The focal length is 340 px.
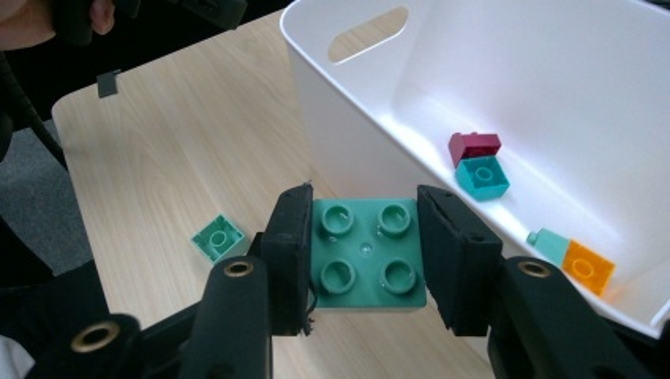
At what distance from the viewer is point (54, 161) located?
1168mm

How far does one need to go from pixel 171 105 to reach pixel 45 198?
1016mm

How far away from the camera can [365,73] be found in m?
0.305

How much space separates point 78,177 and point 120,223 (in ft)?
0.269

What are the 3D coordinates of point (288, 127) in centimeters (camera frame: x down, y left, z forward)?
(-6.6, 4.9, 36.3)

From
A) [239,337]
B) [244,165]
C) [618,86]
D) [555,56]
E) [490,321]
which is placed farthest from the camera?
[244,165]

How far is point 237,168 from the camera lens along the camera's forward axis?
33.6cm

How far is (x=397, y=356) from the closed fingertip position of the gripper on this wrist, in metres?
0.169

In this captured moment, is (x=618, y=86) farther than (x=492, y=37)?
No

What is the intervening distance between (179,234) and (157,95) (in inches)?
7.78

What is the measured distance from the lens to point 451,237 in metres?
0.076

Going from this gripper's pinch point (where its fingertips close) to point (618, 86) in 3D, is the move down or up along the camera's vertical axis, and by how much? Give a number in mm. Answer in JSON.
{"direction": "up", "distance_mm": 76}

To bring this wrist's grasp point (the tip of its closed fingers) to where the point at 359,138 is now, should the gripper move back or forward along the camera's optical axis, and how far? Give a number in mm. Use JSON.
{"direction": "forward", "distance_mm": 72}

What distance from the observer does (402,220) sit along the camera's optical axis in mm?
104

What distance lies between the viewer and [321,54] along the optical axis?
0.260 meters

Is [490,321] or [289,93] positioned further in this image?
[289,93]

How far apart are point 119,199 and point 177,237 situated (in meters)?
0.079

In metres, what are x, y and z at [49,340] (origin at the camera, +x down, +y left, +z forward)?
(0.141, 0.266, 0.318)

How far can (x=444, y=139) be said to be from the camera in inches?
13.24

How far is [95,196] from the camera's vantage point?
0.325 metres

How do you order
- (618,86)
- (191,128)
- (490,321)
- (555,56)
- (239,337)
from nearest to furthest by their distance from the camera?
(239,337) < (490,321) < (618,86) < (555,56) < (191,128)

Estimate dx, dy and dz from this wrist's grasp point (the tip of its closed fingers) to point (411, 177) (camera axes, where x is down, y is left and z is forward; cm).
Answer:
(-1.2, -2.7, 4.7)

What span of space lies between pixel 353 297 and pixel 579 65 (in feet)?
0.839

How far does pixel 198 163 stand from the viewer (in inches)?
13.46

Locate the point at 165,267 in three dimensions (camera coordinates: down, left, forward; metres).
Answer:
(0.065, 0.139, 0.282)

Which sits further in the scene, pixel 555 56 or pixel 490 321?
pixel 555 56

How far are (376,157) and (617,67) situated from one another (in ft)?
0.598
